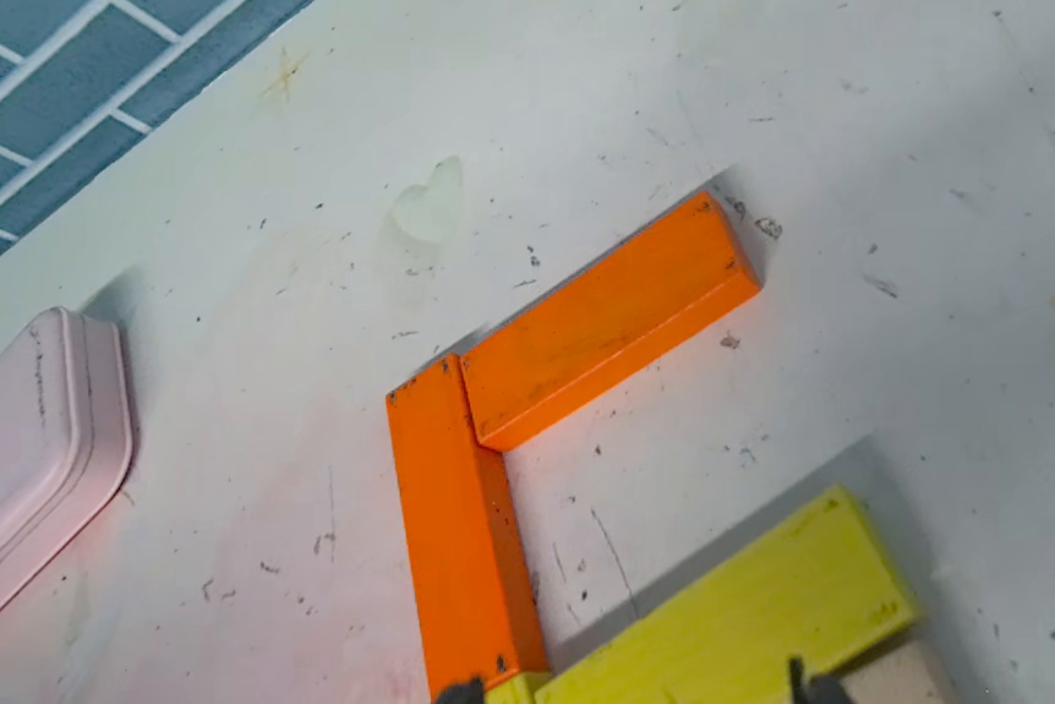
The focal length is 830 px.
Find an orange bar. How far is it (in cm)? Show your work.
Position in the image: (676, 274)
Opposite edges: (474, 412), (735, 238)
Apparent size = √((735 − 474)² + (412 − 238)²) = 314 px
Actual size ≈ 9.0 cm
Depth = focal length × actual size / apparent size = 830 × 9.0 / 314 = 23.8 cm
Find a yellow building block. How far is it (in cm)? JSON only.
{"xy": [684, 678], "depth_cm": 18.5}
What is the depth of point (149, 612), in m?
0.302
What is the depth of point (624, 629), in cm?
21.0
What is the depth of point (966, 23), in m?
0.227
